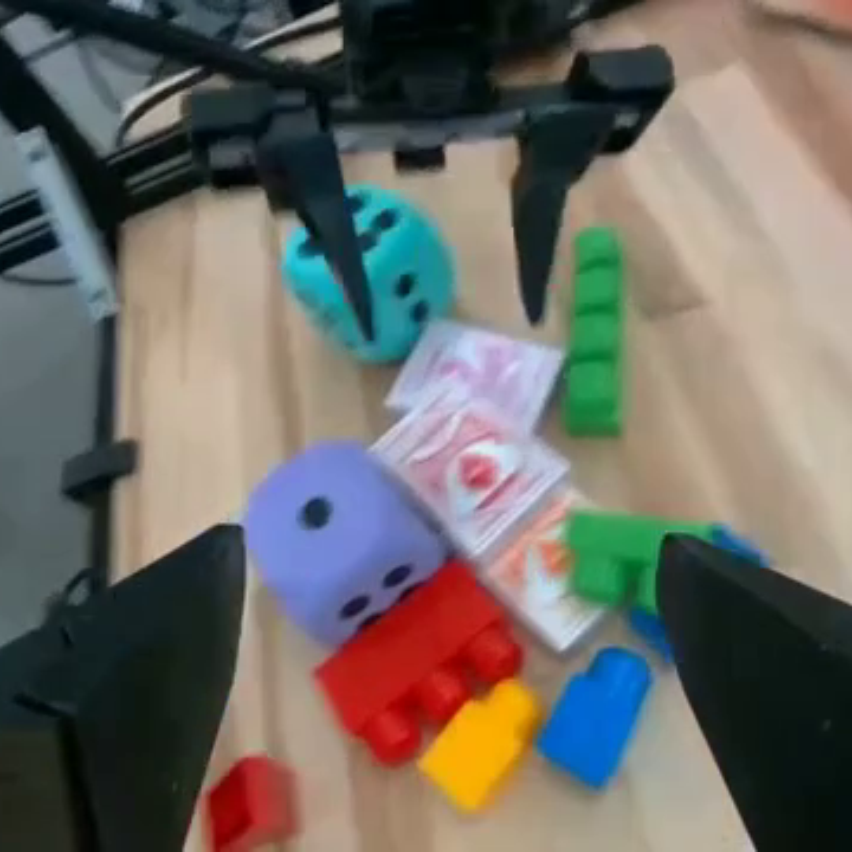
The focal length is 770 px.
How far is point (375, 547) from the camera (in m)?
0.360
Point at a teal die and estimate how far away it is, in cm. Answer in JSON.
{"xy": [410, 268], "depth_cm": 45.7}
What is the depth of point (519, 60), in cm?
60.4
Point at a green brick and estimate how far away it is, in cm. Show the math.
Pixel: (595, 382)
Opposite edges: (591, 360), (591, 434)
Size in the image = 434 − 360 = 74 px
True size ≈ 4.0 cm
Distance = focal length × true size ÷ size in the image = 770 × 4.0 ÷ 74 = 41.6 cm
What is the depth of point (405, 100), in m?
0.290
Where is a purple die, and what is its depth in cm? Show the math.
Pixel: (346, 547)
Opposite edges: (281, 467), (387, 606)
Size in the image = √((387 − 281)² + (606 − 467)²) = 175 px
True size ≈ 8.8 cm
Distance = focal length × true size ÷ size in the image = 770 × 8.8 ÷ 175 = 38.7 cm
